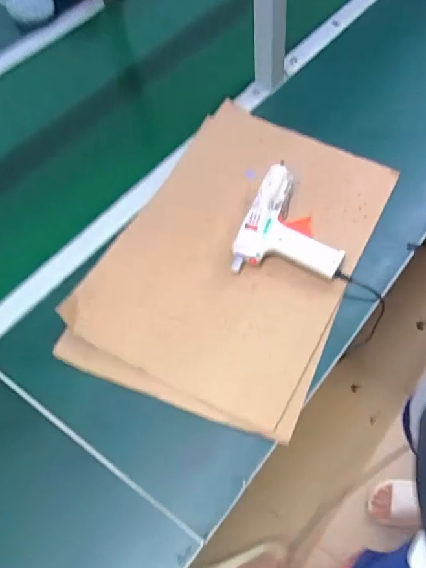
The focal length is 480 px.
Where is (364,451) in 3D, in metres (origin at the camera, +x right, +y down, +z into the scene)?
(0.441, 0.489, 1.287)

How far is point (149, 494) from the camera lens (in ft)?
1.903

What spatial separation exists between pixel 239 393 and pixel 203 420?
58mm

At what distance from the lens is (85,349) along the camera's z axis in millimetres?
668

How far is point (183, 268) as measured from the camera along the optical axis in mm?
723

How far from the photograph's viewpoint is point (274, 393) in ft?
2.055

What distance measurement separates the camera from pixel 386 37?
1162mm

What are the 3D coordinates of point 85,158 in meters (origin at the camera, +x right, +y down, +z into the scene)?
(-0.233, -0.233, 1.000)

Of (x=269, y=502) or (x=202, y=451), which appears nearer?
(x=202, y=451)

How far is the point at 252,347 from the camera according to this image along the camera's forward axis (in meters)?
0.671

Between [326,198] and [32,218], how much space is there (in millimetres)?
542

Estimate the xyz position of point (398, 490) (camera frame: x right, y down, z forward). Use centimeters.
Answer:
(48.5, 54.2, 114.3)

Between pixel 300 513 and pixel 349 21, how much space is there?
116.5 centimetres

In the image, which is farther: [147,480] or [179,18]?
[179,18]

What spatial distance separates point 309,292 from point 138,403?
28.7 cm

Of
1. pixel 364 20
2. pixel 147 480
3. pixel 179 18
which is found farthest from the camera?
pixel 179 18

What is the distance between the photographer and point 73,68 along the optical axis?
1.136 meters

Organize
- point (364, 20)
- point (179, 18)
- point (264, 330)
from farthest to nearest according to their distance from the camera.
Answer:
point (179, 18)
point (364, 20)
point (264, 330)

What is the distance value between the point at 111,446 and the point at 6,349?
202 millimetres

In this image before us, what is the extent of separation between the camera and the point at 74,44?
3.651 ft

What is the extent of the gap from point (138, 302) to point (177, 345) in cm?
8.2

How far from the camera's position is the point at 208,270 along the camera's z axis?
0.727 metres

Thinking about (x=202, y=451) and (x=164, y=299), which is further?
(x=164, y=299)
